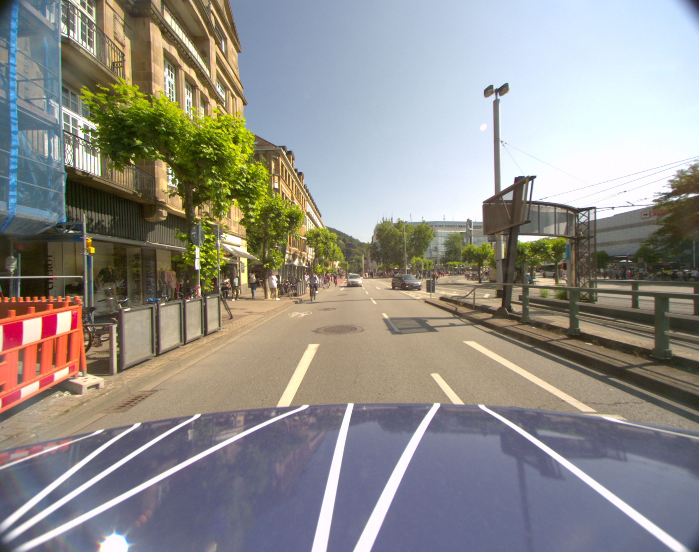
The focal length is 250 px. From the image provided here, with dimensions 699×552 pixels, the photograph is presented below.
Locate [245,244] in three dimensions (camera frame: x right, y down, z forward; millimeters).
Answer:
(-7894, -2387, 19532)

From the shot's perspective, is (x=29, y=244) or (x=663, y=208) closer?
(x=29, y=244)

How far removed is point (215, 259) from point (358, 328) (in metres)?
5.12

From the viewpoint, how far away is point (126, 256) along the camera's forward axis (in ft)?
33.3

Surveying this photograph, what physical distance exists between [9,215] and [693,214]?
52530 mm

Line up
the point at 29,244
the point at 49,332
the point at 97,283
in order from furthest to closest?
1. the point at 97,283
2. the point at 29,244
3. the point at 49,332

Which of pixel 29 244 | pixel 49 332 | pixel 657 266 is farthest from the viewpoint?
pixel 657 266

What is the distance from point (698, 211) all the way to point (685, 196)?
2441 millimetres

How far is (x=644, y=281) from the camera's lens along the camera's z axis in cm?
3653

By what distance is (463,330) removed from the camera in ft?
28.3

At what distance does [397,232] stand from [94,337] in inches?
2880

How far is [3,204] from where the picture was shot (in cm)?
454

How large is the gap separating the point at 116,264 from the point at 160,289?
7.53ft

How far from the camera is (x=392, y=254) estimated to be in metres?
72.6

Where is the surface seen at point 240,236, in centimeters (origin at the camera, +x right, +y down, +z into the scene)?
(-780, -283, 1839)

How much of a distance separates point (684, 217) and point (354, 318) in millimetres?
45683

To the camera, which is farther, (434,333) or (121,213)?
(121,213)

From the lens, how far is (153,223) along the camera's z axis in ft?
32.7

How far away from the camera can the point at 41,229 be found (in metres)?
5.11

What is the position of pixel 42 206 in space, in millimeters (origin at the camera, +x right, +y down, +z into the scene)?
(-6219, -1404, 5231)

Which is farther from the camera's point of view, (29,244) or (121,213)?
(121,213)

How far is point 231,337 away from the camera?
6877 millimetres

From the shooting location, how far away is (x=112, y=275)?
29.6 feet
